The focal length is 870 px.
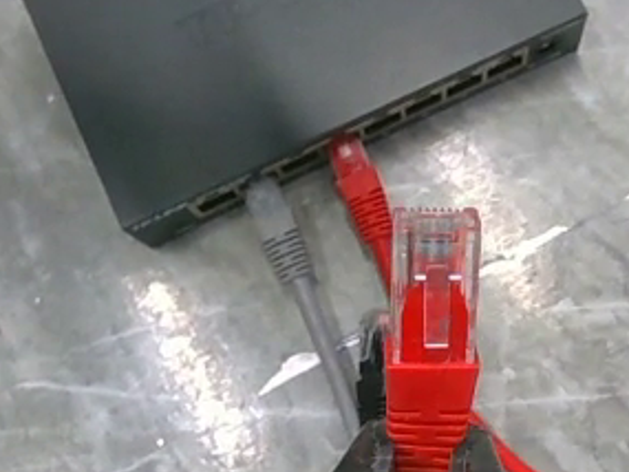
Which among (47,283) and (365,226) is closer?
(365,226)

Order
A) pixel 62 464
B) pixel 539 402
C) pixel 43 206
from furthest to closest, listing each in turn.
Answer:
pixel 43 206, pixel 62 464, pixel 539 402

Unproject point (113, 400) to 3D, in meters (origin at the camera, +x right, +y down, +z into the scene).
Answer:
(-0.064, 0.054, 0.291)

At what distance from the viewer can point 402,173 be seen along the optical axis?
0.292m

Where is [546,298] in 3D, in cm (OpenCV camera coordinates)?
(7.5, 2.0, 27.4)

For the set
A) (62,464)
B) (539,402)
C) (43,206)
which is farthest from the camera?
(43,206)

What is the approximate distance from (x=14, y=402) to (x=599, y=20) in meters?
0.232

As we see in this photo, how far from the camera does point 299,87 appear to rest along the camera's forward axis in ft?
0.913

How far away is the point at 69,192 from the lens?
0.311m

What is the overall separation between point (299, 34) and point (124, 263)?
9.4cm

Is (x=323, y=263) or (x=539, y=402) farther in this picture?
(x=323, y=263)

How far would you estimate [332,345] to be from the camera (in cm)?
27.9

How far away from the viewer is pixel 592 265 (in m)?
0.274

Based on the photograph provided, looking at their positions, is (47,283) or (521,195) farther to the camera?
(47,283)

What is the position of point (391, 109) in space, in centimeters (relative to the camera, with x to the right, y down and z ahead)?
(2.4, -3.9, 27.4)

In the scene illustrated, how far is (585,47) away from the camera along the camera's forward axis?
292mm

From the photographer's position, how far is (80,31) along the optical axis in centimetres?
29.6

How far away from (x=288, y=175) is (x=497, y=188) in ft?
0.225

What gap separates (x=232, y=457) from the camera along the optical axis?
0.917ft

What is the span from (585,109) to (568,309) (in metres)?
0.068

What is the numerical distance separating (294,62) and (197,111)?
0.033 m

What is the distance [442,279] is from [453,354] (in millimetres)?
11

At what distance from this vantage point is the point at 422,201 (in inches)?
11.36
